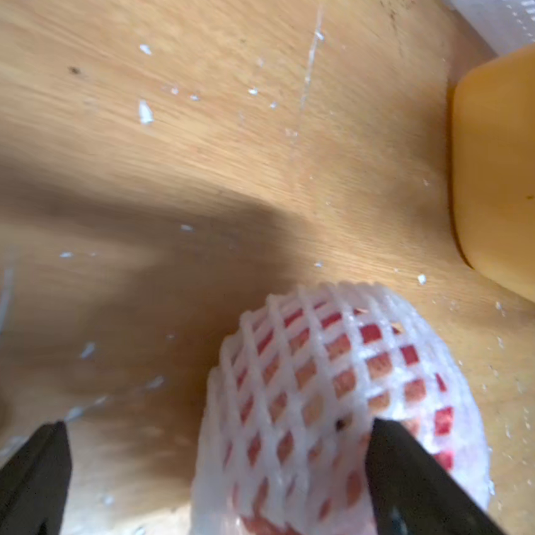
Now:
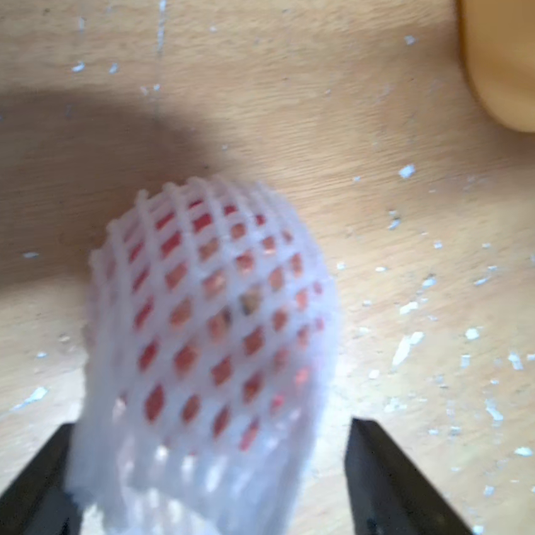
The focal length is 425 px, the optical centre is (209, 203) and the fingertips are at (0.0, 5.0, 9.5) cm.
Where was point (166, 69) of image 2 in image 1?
[303, 124]
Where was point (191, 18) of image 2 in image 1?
[321, 98]
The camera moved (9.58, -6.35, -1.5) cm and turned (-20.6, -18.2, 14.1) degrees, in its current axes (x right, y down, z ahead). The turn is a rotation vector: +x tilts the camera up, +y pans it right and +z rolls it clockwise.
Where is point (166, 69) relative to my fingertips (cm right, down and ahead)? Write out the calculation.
In image 1: (303, 124)
Lens distortion: small
Without the rotation = (303, 124) rotated by (20.6, 18.2, -14.1) degrees = (439, -129)
Parallax in x = 439 - 166 = 273 px
Pixels from centre = 439 - 209 = 230 px
Depth = (focal length · move right - pixels from centre · move ahead) / parallax = (425 · 9.58 - 230 · (-1.5)) / 273 = (4071.5 - (-345)) / 273 = 4416.5 / 273 = 16.2 cm
Right of the camera ≈ -1.7 cm
Down from the camera ≈ -4.8 cm
From the fingertips = (right, down, depth) - fingertips = (-1.7, -4.8, 16.2) - (0.0, 5.0, 9.5) = (-1.7, -9.8, 6.7) cm
Between the fingers? no
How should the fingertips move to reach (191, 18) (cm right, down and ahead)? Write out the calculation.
In image 1: (321, 98)
Lens distortion: small
Without the rotation = (321, 98) rotated by (20.6, 18.2, -14.1) degrees = (463, -181)
Parallax in x = 463 - 191 = 272 px
Pixels from centre = 463 - 209 = 254 px
Depth = (focal length · move right - pixels from centre · move ahead) / parallax = (425 · 9.58 - 254 · (-1.5)) / 272 = (4071.5 - (-381)) / 272 = 4452.5 / 272 = 16.4 cm
Right of the camera ≈ -0.7 cm
Down from the camera ≈ -6.7 cm
From the fingertips = (right, down, depth) - fingertips = (-0.7, -6.7, 16.4) - (0.0, 5.0, 9.5) = (-0.7, -11.7, 6.9) cm
Between the fingers? no
